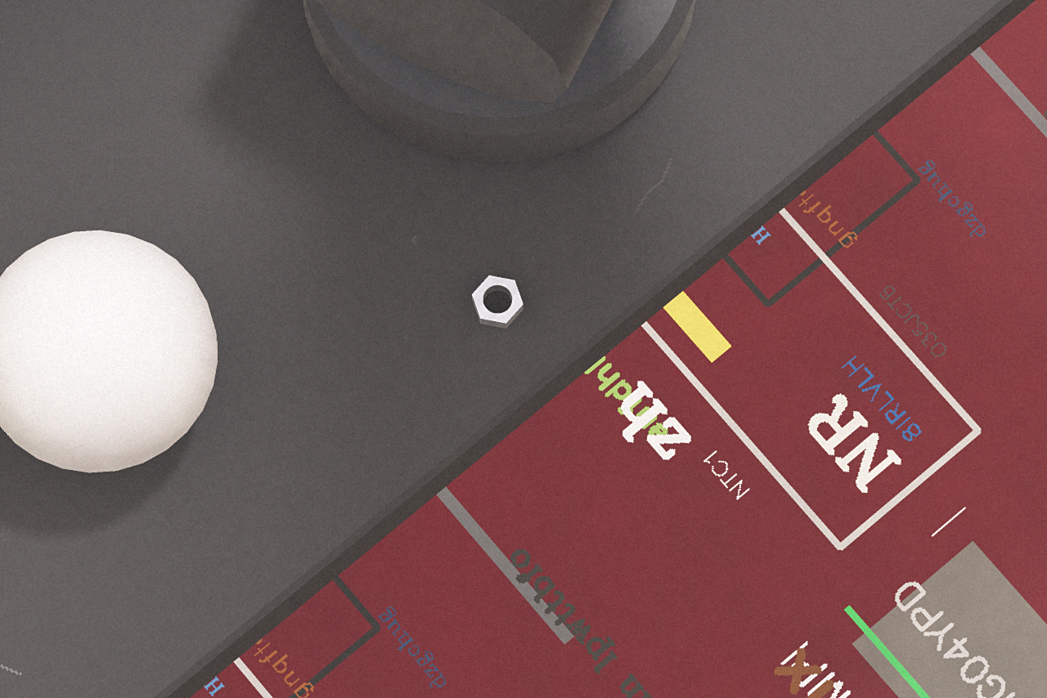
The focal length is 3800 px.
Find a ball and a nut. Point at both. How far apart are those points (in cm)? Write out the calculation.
Ball: at (101, 351), depth ≈ 101.3 cm
Nut: at (493, 286), depth ≈ 107.9 cm
Difference across the image ≈ 10.5 cm
Depth difference = 107.9 - 101.3 = 6.6 cm
Distance = √(difference across the image² + depth difference²) = √(10.5² + 6.6²) = 12.4 cm
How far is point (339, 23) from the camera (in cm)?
106.6
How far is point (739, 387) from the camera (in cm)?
201.2
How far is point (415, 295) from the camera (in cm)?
108.4
